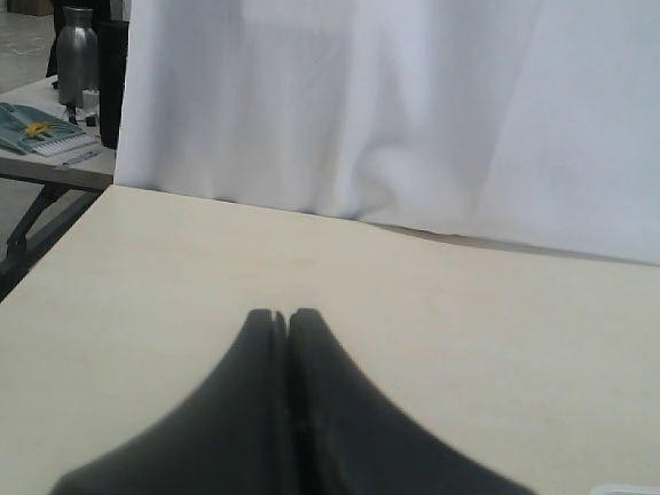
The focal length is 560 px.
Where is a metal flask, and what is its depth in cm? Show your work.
Position in the image: (78, 39)
Opposite edges: (77, 7), (77, 107)
Size in pixels = 107 - 7 = 100 px
Physical size ~ 15.1 cm
Depth = focal length * physical size / size in pixels = 560 * 15.1 / 100 = 84.6 cm
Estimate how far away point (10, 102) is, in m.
0.904
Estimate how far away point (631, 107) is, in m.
0.597
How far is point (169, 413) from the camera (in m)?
0.361
